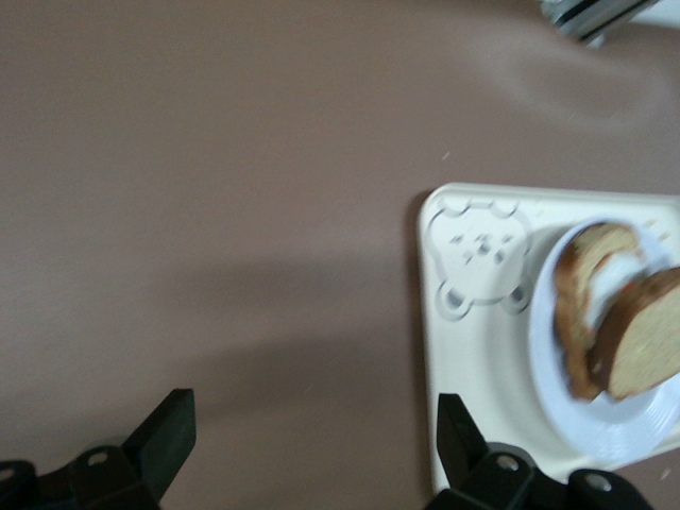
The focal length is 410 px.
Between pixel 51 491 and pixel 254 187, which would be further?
pixel 254 187

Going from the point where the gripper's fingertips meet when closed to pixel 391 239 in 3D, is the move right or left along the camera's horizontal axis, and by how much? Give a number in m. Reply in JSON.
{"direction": "right", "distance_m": 0.049}

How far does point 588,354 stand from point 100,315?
0.371 m

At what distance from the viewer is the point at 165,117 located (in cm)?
26.8

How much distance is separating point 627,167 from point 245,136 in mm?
418

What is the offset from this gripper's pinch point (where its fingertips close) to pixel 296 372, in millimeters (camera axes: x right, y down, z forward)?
(-22, 17, 124)

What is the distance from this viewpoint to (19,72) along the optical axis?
23.9cm

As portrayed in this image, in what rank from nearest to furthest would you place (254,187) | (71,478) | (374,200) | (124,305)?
(71,478) → (124,305) → (254,187) → (374,200)

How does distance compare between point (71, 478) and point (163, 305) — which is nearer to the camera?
point (71, 478)

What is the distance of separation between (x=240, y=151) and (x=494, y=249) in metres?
0.231

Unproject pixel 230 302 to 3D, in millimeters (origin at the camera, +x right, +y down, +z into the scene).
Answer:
(-76, 28, 275)

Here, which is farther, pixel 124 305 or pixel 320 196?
pixel 320 196

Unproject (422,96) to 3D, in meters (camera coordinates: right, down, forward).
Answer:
(0.068, -0.140, 0.351)

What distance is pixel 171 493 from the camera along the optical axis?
25.1 cm

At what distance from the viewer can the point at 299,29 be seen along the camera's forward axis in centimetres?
31.1

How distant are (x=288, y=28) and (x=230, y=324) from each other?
223 mm

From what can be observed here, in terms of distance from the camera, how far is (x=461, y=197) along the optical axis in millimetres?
356

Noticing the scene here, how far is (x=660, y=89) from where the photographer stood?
0.489 meters

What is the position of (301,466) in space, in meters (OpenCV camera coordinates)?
(-0.029, 0.144, 0.284)

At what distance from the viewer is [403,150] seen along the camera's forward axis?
0.339 meters

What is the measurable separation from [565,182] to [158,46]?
379 millimetres

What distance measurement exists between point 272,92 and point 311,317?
16.5cm

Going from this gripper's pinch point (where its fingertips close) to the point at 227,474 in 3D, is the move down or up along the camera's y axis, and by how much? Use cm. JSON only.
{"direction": "down", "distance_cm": 7.7}

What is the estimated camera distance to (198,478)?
25.8 cm

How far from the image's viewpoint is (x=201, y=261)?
270 millimetres

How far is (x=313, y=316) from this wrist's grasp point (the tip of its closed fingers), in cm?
13.5

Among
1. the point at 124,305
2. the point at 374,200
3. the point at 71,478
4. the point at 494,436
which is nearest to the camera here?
the point at 71,478
